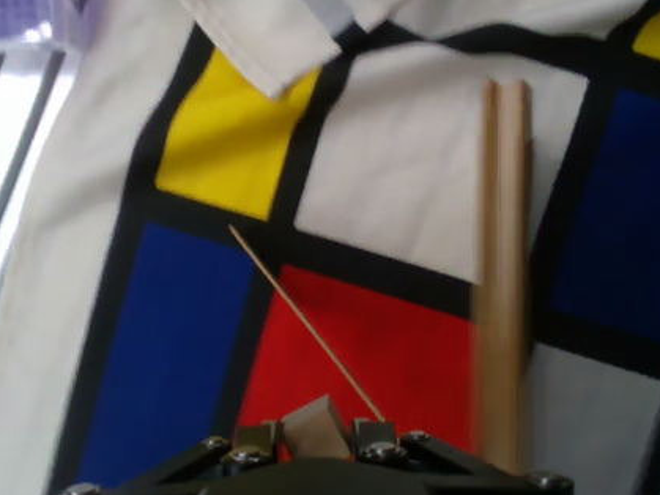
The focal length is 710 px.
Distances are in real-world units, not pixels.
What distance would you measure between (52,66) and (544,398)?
1.385 feet

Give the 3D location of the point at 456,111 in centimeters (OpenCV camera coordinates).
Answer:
(8.8, -9.5, 49.6)

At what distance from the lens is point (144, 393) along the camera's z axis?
1.706ft

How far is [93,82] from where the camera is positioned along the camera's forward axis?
0.499 meters

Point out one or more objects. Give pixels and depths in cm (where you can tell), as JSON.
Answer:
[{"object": "tiny tan wooden cube", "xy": [315, 423]}, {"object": "narrow strip", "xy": [306, 322], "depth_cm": 50.9}, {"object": "wide wooden plank", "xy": [503, 275], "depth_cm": 25.2}]

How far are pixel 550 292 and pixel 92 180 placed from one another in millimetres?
334

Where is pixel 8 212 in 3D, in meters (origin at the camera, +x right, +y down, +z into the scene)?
(-0.232, -0.026, 0.515)

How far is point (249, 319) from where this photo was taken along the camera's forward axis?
514mm

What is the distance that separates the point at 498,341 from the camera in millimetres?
254

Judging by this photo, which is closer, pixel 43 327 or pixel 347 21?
pixel 347 21

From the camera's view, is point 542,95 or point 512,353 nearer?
point 512,353

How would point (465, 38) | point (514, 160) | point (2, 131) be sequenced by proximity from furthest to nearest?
point (2, 131)
point (465, 38)
point (514, 160)

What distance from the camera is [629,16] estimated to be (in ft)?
1.560

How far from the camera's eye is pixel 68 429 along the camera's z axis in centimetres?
52.3

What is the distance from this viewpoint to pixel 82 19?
498 mm

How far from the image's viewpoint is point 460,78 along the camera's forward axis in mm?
491

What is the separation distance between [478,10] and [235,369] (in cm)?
30.6

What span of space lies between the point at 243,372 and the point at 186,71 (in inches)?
8.57
